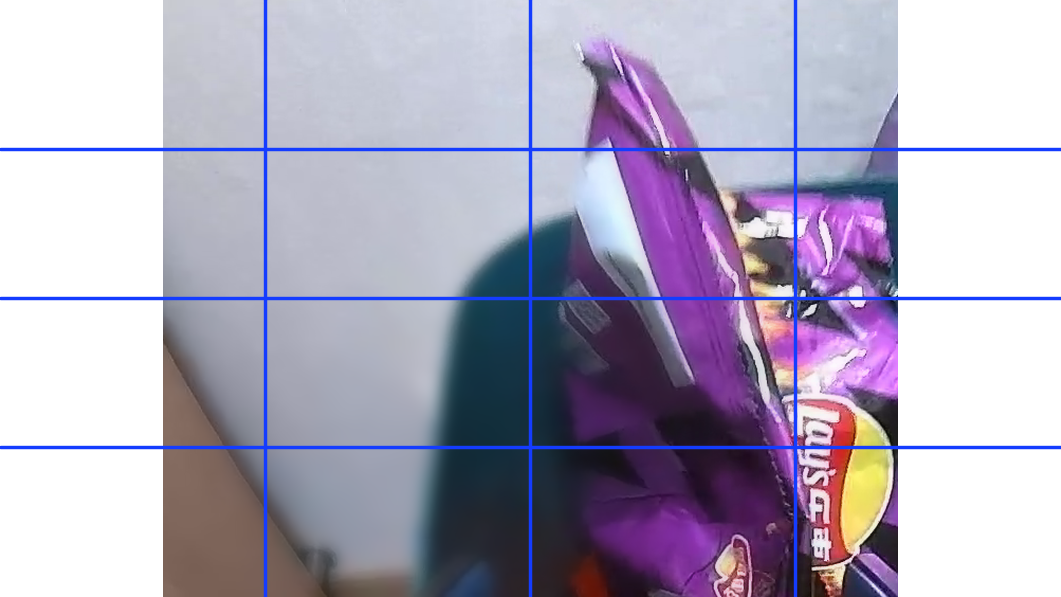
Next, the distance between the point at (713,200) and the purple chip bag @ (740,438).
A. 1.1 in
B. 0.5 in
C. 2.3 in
C
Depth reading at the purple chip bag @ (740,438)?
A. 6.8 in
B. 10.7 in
A
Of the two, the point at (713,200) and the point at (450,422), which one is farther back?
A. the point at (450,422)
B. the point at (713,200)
A
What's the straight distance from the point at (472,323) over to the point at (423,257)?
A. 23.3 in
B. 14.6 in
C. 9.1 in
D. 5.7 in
B
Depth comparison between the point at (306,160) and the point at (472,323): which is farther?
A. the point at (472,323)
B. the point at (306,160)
B
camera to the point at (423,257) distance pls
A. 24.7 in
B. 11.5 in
A
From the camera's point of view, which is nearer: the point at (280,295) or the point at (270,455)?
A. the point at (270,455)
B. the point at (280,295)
B
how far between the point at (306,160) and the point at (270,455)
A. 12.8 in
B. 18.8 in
A
